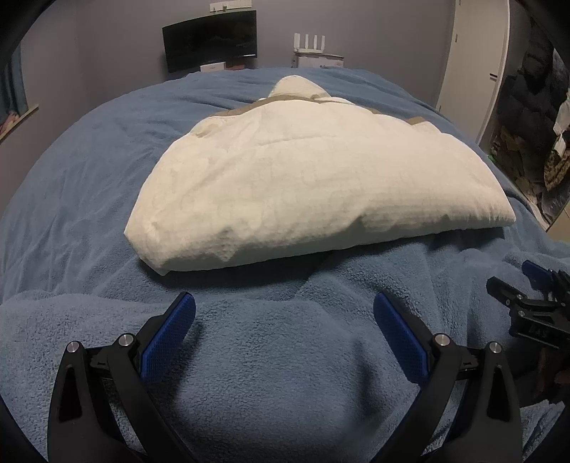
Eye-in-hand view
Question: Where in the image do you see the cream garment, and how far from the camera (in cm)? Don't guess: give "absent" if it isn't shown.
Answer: <314, 185>, 17.8 centimetres

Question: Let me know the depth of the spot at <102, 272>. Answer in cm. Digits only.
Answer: 19.1

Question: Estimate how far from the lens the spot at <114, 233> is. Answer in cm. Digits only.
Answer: 22.8

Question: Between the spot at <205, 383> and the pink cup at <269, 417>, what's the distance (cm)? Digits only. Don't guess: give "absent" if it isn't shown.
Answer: absent

